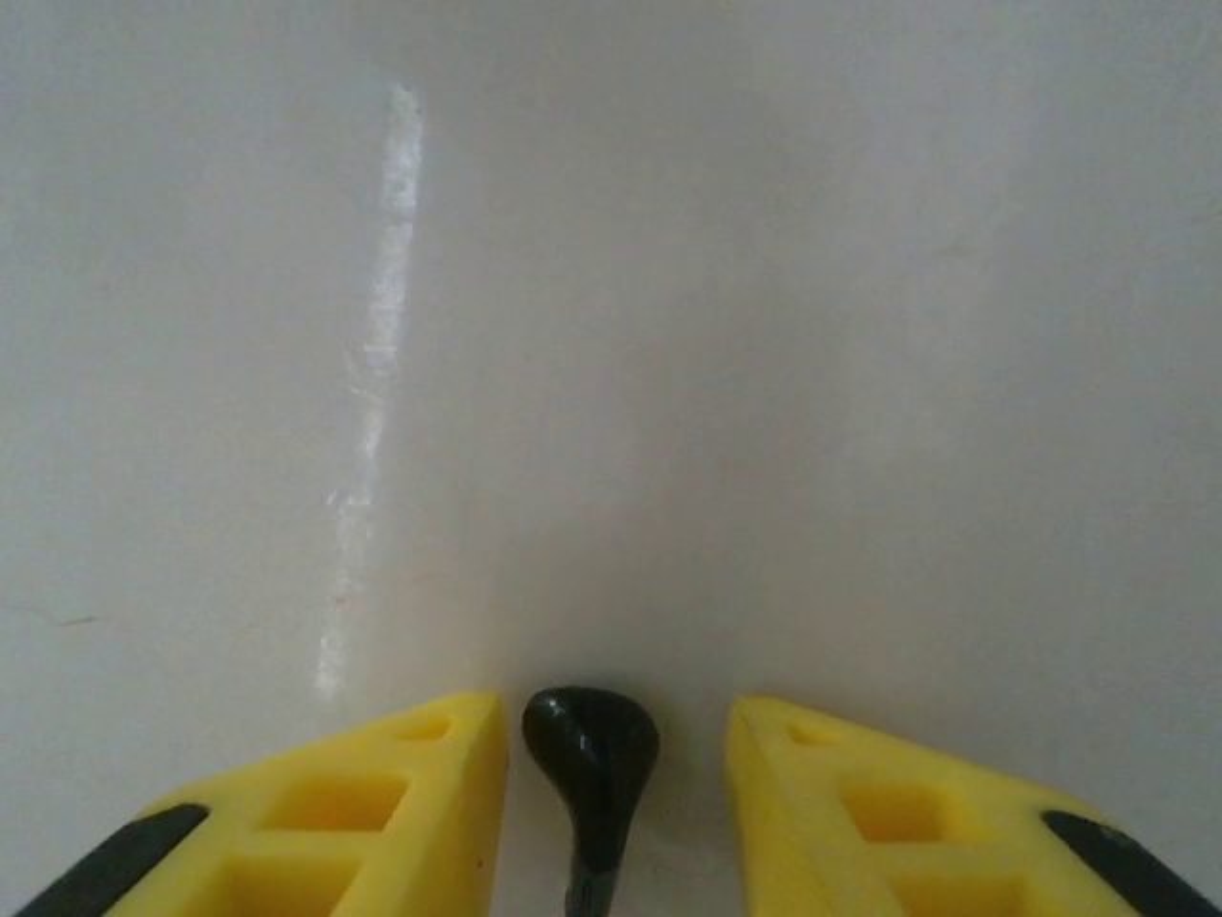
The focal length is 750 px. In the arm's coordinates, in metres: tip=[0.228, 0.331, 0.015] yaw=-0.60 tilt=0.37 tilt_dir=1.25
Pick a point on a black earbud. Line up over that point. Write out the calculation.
Black earbud: pixel (594, 755)
Going straight down, the gripper lands at: (618, 726)
Gap right in the image ≈ -0.001 m
Gap up in the image ≈ 0.002 m
Image right, in the arm's axes = (cos(yaw), sin(yaw)) = (cos(-0.60), sin(-0.60)) = (0.825, -0.565)
Image up, in the arm's axes = (-sin(yaw), cos(yaw)) = (0.565, 0.825)
Move = gap right * image right + gap up * image up = -0.001 * (0.825, -0.565) + 0.002 * (0.565, 0.825) = (0.000, 0.002) m
New position = tip + move = (0.228, 0.331) + (0.000, 0.002) = (0.228, 0.333) m
Distance to move = sqrt(0.000^2 + 0.002^2) = 0.002 m
Lined up to begin with (within 0.02 m)? 0.002 < 0.02, so yes
